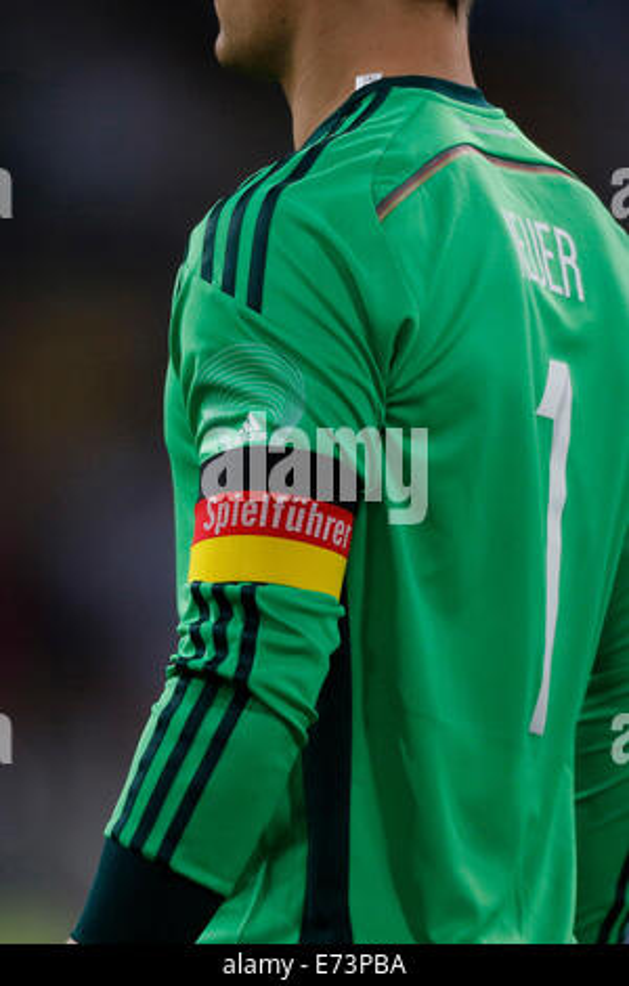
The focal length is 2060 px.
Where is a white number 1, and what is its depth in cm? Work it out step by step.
Location: (556, 515)
Opposite edges: (539, 733), (560, 363)
Apparent span = sqrt((560 - 539)**2 + (733 - 363)**2) = 371 px
Real span ~ 26.0 cm
Distance from the camera = focal length * real span / apparent span = 2060 * 26.0 / 371 = 144.4 cm
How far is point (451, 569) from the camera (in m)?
1.40
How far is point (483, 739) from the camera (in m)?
1.41
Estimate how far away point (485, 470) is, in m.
1.40
